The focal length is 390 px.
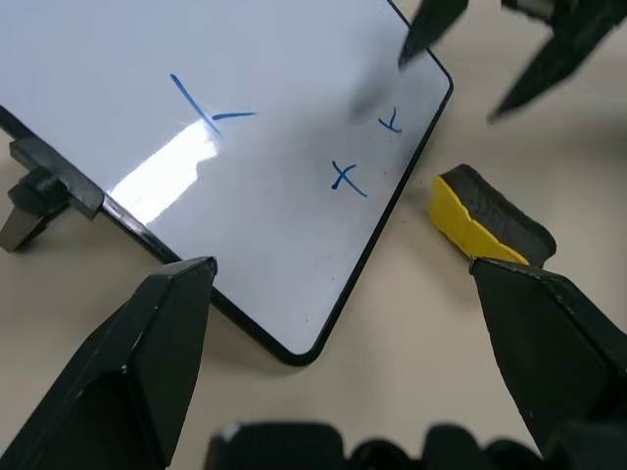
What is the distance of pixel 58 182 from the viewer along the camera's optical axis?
0.103 meters

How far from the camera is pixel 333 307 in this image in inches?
5.71

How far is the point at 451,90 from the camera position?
0.246 meters

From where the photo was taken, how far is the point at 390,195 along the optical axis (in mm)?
190

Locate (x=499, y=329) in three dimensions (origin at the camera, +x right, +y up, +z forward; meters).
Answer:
(0.043, -0.021, 0.089)

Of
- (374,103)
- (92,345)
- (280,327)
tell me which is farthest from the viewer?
(374,103)

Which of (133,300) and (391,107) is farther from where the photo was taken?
(391,107)

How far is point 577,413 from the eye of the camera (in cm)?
6.4

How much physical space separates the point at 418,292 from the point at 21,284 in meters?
0.181

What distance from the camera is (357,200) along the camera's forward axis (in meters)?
0.175

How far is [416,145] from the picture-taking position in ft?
0.708

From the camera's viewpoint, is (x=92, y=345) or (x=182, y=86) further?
(x=182, y=86)

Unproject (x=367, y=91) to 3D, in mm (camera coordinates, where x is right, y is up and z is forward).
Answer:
(29, 77, 203)

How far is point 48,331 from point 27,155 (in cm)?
7.8

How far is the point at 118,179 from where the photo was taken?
0.380 ft

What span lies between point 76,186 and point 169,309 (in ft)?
0.198

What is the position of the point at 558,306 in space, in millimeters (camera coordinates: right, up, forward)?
(44, -12, 69)

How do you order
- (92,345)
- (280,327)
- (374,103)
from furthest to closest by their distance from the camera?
1. (374,103)
2. (280,327)
3. (92,345)

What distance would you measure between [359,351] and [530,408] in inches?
3.84

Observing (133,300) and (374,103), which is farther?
(374,103)

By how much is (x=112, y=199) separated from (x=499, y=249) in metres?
0.171

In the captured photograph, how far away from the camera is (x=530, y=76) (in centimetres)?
16.4

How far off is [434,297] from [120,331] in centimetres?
17.4
